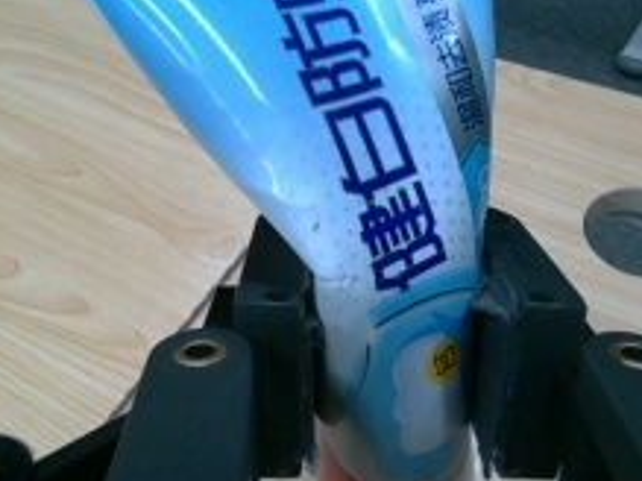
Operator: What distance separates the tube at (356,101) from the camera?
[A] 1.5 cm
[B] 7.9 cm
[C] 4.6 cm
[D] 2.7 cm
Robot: B
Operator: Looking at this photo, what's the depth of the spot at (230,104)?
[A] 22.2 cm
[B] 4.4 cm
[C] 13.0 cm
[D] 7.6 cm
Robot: D
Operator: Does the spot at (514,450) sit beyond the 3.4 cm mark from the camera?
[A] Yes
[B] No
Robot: A
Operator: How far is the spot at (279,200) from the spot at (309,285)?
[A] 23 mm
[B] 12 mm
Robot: B
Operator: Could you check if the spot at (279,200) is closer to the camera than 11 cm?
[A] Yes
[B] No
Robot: A
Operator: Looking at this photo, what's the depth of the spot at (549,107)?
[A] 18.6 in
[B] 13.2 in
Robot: B
